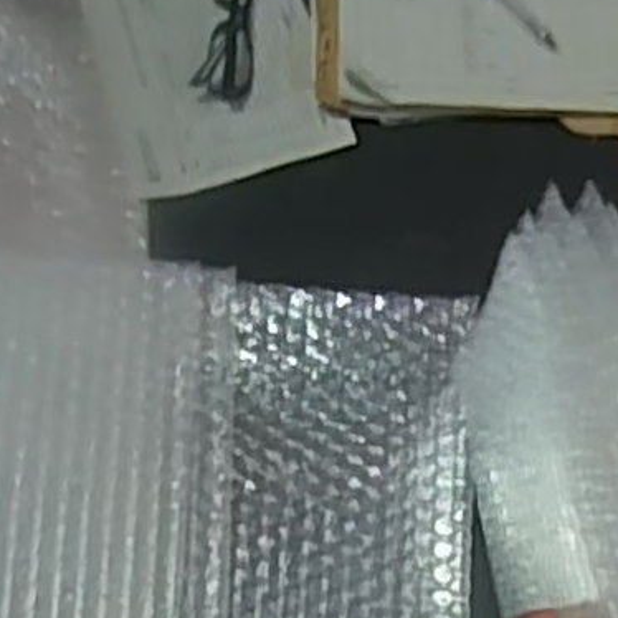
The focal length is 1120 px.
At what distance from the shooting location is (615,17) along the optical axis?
2.271 feet

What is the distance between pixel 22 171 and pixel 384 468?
0.259 meters

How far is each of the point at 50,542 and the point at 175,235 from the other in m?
0.193

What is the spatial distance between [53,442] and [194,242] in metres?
0.149

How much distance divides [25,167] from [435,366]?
0.253 metres

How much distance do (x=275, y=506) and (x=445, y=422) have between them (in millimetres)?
102

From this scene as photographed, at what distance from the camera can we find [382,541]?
58.5 centimetres

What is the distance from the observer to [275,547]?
0.580m

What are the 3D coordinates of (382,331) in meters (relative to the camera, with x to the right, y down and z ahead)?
(0.041, 0.013, 0.623)

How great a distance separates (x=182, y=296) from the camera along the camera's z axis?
24.03 inches

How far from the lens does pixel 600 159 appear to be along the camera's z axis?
0.669 meters

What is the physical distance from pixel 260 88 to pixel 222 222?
91 millimetres

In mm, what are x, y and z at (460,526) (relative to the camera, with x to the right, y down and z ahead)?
(80, 115, 583)

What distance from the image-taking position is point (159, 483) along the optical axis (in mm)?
567

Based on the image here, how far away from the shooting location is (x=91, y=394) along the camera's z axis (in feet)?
1.886

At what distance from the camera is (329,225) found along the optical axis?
67.0 centimetres

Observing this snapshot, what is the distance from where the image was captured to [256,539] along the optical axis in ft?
1.900

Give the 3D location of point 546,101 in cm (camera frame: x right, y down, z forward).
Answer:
(14.4, -12.6, 67.2)
